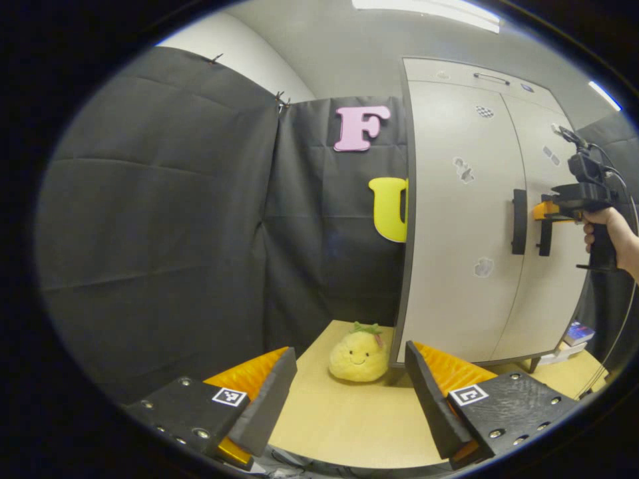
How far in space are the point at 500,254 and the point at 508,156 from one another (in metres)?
0.26

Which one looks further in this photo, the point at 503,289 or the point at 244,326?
the point at 244,326

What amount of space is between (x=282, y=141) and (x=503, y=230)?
106.2cm

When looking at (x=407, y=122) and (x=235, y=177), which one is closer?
(x=407, y=122)

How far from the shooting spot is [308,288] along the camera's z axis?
41.13 inches

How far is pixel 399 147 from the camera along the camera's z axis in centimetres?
85.5

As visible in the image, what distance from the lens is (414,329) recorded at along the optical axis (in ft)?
1.40

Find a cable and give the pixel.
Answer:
(626, 318)

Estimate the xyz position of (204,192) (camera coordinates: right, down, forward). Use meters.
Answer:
(-0.451, -0.204, 0.725)

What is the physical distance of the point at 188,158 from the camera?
0.64 m

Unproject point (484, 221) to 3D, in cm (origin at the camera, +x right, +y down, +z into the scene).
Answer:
(33.9, -4.4, 34.4)

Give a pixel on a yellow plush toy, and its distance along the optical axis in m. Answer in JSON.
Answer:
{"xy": [359, 356], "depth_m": 0.517}

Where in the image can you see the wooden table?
[337,426]

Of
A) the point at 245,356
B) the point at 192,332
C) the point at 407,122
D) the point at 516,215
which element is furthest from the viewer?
the point at 245,356

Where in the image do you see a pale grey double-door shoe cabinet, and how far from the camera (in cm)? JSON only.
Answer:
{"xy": [470, 219], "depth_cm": 35.6}

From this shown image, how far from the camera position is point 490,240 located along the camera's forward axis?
34.2cm

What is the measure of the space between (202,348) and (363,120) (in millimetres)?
1381

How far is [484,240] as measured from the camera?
0.35 m

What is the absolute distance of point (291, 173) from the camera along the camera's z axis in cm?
99.5

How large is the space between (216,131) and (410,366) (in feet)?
3.33

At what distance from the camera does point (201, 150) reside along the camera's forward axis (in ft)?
2.22
